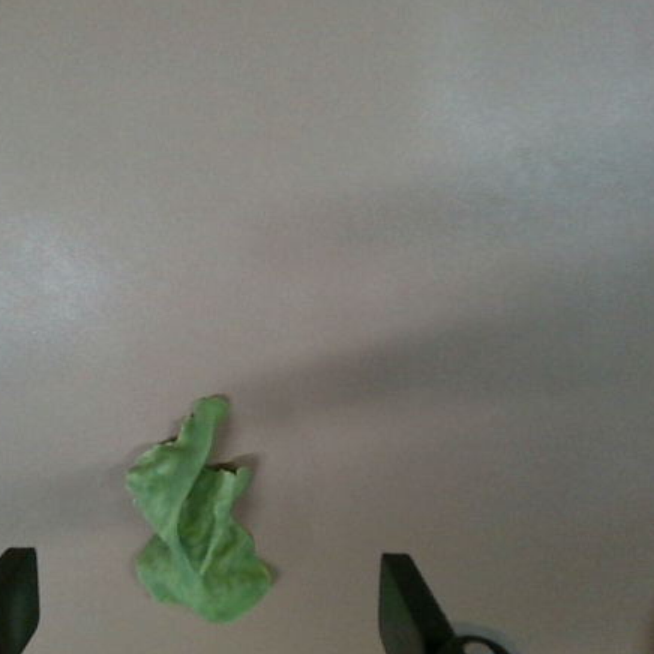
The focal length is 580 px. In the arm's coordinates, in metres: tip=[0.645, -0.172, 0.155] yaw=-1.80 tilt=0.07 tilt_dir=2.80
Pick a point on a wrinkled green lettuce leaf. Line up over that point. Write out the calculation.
Wrinkled green lettuce leaf: pixel (200, 564)
Where the gripper would land: (229, 430)
Error right in the picture ≈ -0.015 m
Error up in the picture ≈ -0.060 m
Picture right, in the arm's axes = (cos(yaw), sin(yaw)) = (cos(-1.80), sin(-1.80)) = (-0.227, -0.974)
Picture up, in the arm's axes = (-sin(yaw), cos(yaw)) = (0.974, -0.227)
Move = error right · picture right + error up · picture up = -0.015 · (-0.227, -0.974) + (-0.060) · (0.974, -0.227) = (-0.055, 0.028) m
Goal = tip + move = (0.645, -0.172) + (-0.055, 0.028) = (0.590, -0.144) m
Length of the move = √((-0.055)² + 0.028²) = 0.062 m
Lined up before moving (within 0.02 m)? 0.062 ≥ 0.02, so no
